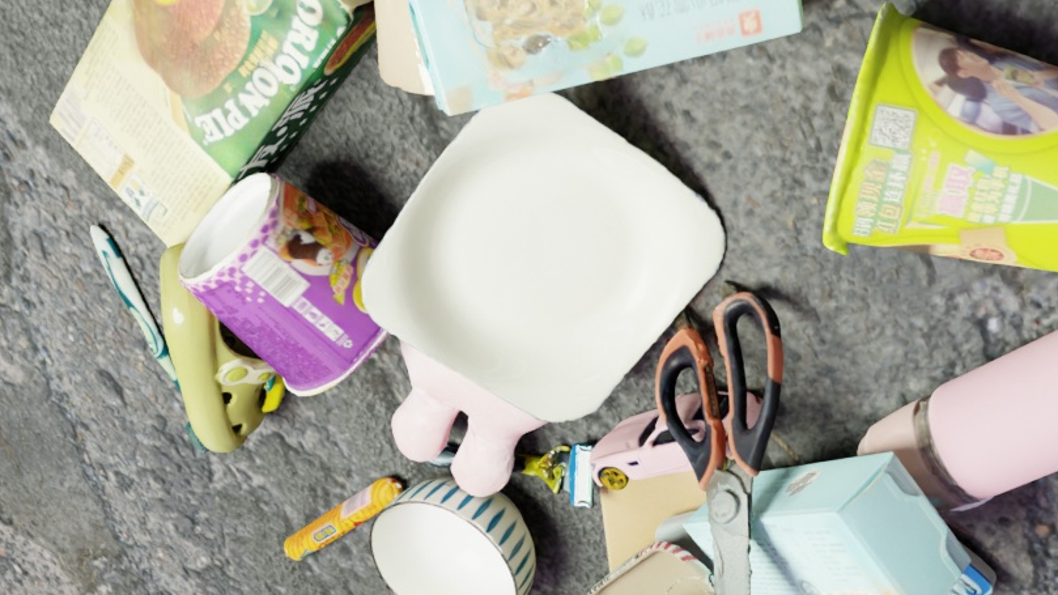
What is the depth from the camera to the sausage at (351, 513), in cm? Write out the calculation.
Edge pixels: (286, 556), (402, 481)
Actual span across the view: about 10.6 cm
Span in pixels = sqrt((402 - 286)^2 + (556 - 481)^2) = 138 px
Focal length: about 1200 px
Depth = focal length * actual span / span in pixels = 1200 * 10.6 / 138 = 92.2 cm
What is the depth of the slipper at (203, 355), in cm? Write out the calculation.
Edge pixels: (162, 256), (277, 408)
Actual span across the view: about 12.8 cm
Span in pixels = sqrt((277 - 162)^2 + (408 - 256)^2) = 191 px
Depth = focal length * actual span / span in pixels = 1200 * 12.8 / 191 = 80.4 cm
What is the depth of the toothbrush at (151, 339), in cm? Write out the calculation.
Edge pixels: (91, 224), (204, 452)
Actual span across the view: about 19.1 cm
Span in pixels = sqrt((204 - 91)^2 + (452 - 224)^2) = 254 px
Depth = focal length * actual span / span in pixels = 1200 * 19.1 / 254 = 90.2 cm
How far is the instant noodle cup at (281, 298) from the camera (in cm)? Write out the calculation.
Edge pixels: (216, 201), (370, 354)
Actual span across the view: about 13.0 cm
Span in pixels = sqrt((370 - 216)^2 + (354 - 201)^2) = 217 px
Depth = focal length * actual span / span in pixels = 1200 * 13.0 / 217 = 71.9 cm
